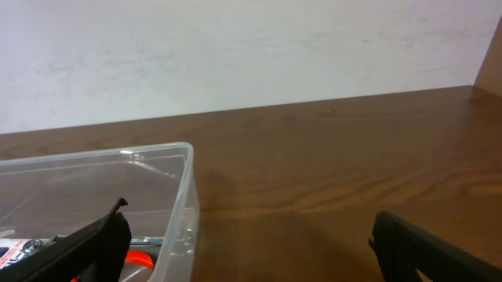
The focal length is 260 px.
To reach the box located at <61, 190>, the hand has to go left.
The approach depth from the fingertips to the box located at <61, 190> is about 194 millimeters.
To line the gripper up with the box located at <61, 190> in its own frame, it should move 242 millimeters left and 123 millimeters down.
